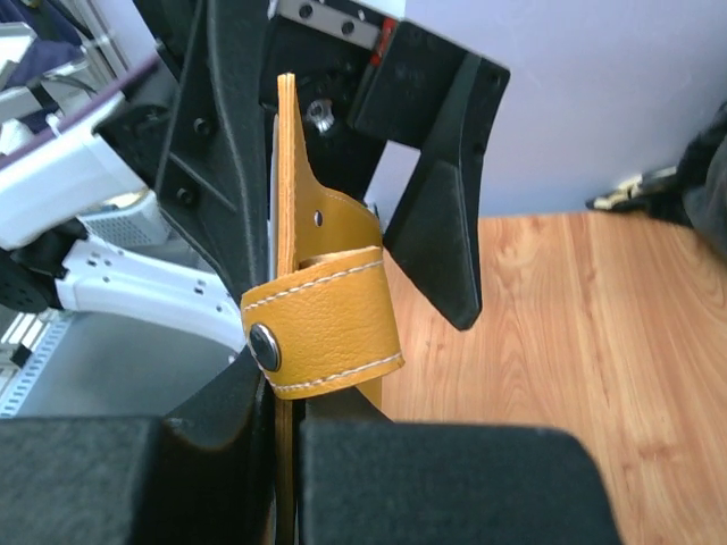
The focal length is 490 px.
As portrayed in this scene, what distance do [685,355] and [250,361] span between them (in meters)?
0.545

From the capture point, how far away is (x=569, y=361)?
0.540 m

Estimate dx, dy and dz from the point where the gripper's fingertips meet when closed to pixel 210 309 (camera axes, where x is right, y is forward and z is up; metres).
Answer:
(-0.123, 0.302, -0.016)

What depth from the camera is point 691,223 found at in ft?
2.044

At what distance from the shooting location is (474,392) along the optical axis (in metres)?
0.536

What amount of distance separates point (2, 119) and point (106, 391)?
387mm

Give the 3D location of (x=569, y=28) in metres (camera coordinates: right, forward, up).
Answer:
(0.219, 0.544, 0.261)

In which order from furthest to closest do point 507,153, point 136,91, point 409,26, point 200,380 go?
point 507,153 → point 200,380 → point 136,91 → point 409,26

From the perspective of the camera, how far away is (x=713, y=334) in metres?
0.532

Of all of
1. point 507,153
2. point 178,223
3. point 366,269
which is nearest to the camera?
point 366,269

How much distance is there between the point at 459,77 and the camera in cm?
22.4

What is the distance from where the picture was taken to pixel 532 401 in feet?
1.703

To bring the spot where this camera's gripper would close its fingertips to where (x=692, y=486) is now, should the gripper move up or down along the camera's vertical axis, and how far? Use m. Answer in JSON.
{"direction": "down", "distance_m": 0.163}

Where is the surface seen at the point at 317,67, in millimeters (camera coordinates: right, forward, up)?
(-20, 202, 86)

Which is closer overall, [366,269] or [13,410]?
[366,269]

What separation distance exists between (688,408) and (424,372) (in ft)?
0.808

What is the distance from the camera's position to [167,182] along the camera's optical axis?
18.5cm

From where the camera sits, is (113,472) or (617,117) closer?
(113,472)

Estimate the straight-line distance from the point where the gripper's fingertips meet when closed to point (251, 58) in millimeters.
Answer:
94

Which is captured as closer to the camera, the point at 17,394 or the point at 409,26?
the point at 409,26

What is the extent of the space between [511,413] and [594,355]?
0.111m

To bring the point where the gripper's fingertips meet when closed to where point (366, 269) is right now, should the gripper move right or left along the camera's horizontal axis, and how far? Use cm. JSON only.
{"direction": "right", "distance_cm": 2.2}

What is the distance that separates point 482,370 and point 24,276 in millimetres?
465

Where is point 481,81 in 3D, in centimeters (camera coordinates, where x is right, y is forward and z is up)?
(5.1, 21.8, 8.3)

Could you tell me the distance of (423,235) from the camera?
0.763ft

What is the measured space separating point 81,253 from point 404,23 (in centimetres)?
37.6

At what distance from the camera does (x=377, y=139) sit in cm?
23.7
